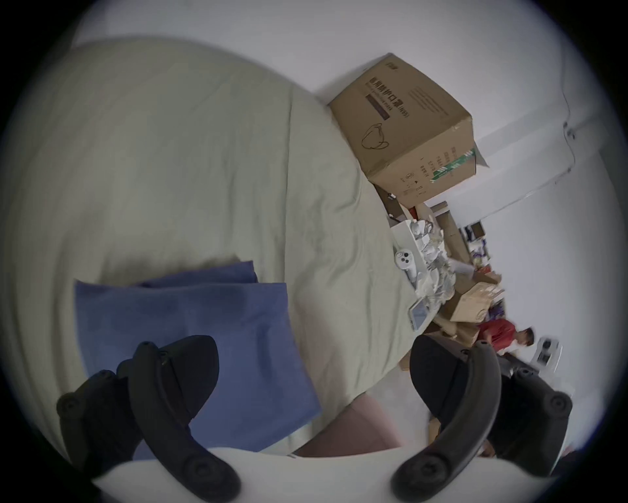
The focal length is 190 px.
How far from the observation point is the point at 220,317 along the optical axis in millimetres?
164

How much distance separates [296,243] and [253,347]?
0.166m

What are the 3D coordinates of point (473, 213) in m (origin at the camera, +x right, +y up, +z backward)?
(2.298, 0.570, -2.011)

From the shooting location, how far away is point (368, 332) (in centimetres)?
33.2

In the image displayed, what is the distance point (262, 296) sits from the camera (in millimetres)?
199

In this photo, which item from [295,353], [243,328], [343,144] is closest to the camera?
[243,328]

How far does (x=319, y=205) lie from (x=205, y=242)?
239 millimetres

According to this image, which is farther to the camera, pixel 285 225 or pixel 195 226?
pixel 285 225

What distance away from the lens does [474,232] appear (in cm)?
195.2

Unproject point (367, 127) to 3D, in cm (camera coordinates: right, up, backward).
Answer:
(23.4, 54.7, -67.9)

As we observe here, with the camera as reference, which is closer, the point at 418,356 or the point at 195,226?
the point at 418,356

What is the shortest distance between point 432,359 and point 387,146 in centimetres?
76.0

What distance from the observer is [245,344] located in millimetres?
175

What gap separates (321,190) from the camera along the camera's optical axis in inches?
15.65

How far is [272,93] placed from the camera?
1.488ft

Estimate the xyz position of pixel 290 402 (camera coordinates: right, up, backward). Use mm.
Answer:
(-28, -178, -172)

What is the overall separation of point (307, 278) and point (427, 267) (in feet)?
1.806

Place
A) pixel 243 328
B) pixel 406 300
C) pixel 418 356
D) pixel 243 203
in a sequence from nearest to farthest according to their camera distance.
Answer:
pixel 418 356, pixel 243 328, pixel 243 203, pixel 406 300

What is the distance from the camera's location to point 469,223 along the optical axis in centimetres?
205.3

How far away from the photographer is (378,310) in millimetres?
382

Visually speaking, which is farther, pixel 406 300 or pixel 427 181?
pixel 427 181

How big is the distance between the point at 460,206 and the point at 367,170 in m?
2.414

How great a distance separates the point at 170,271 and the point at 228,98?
1.325 ft
